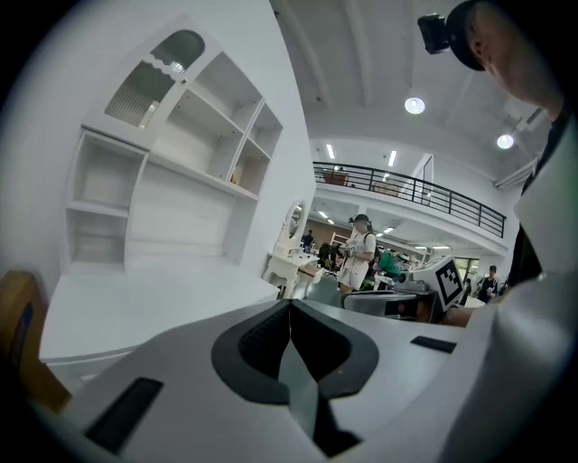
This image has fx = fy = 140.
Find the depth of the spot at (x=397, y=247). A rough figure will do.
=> 5.0 m
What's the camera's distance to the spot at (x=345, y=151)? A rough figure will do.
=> 4.8 m
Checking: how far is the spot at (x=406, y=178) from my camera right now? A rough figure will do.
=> 3.4 m
